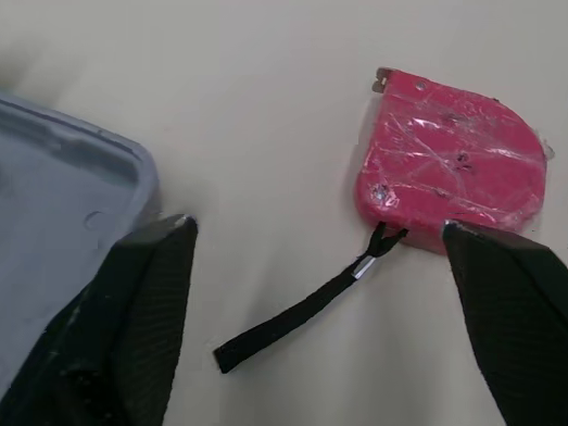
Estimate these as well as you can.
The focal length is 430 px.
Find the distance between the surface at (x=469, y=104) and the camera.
Approx. 14.3cm.
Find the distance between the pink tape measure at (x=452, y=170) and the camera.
Approx. 13.1cm.
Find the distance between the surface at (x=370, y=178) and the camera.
Approx. 13.2cm.
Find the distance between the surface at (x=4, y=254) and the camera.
Approx. 12.5cm.
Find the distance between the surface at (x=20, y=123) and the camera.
Approx. 14.0cm.
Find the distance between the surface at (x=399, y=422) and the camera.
Approx. 10.9cm.
